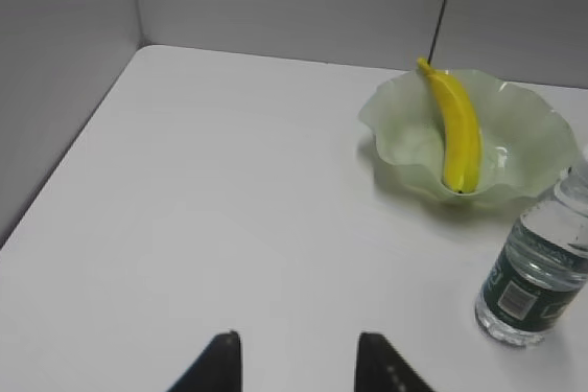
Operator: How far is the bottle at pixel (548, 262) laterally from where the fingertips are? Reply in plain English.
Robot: Compared with the fingertips, the bottle at pixel (548, 262) sits off to the side by 16.7 cm right.
